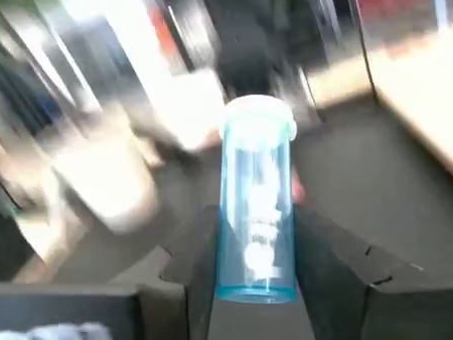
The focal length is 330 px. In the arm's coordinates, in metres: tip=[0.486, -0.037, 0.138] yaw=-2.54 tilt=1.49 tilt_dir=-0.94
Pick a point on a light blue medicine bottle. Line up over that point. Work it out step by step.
Light blue medicine bottle: pixel (256, 204)
Going straight down, the gripper lands at: (252, 215)
Offset right in the picture ≈ 0.005 m
Offset up in the picture ≈ -0.013 m, ignoring height (the point only appears above the landing spot because of the viewpoint)
Picture right, in the arm's axes = (cos(yaw), sin(yaw)) = (cos(-2.54), sin(-2.54)) = (-0.824, -0.566)
Picture up, in the arm's axes = (-sin(yaw), cos(yaw)) = (0.566, -0.824)
Move = offset right × picture right + offset up × picture up = 0.005 × (-0.824, -0.566) + (-0.013) × (0.566, -0.824) = (-0.011, 0.008) m
Target = tip + move = (0.486, -0.037) + (-0.011, 0.008) = (0.475, -0.029) m
Length of the move = √((-0.011)² + 0.008²) = 0.014 m
Lined up to begin with (within 0.02 m)? 0.014 < 0.02, so yes
